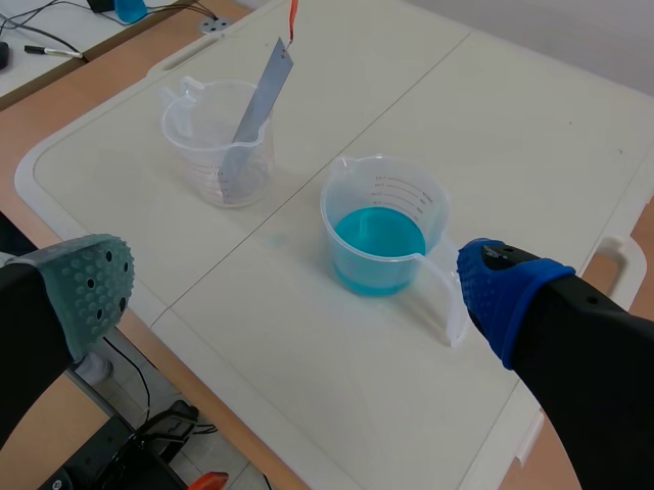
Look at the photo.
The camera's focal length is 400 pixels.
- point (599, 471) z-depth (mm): 69
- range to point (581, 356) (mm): 73
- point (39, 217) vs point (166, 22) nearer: point (39, 217)
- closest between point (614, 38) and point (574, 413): point (574, 413)
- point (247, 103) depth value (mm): 370
